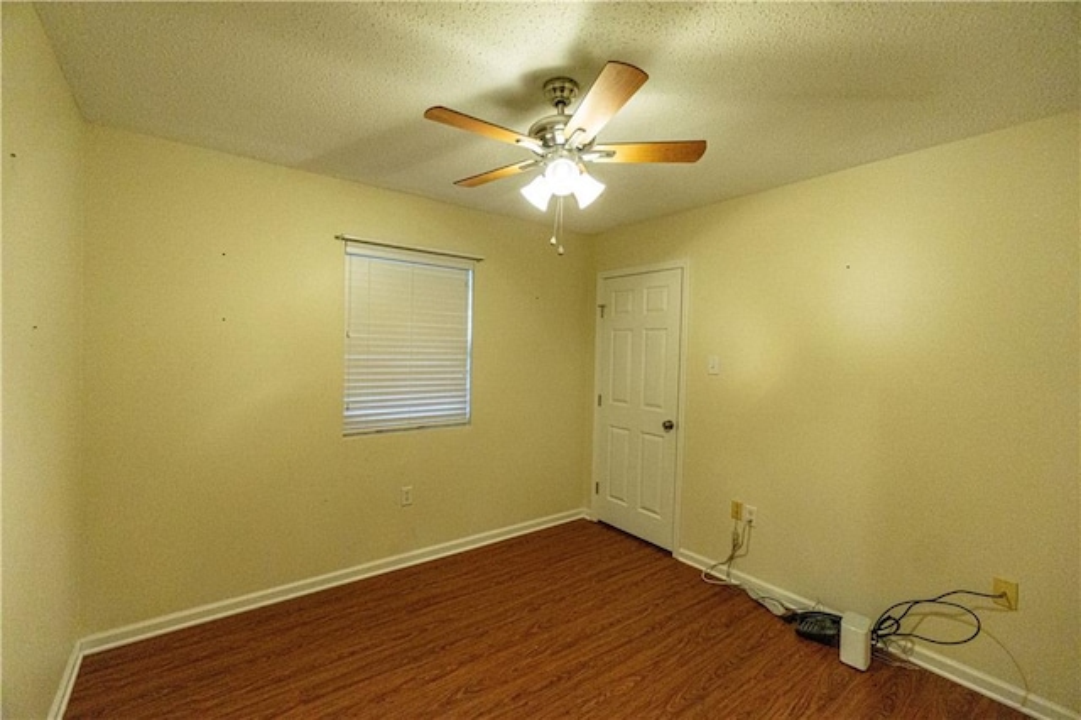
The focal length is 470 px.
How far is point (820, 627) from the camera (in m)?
2.338
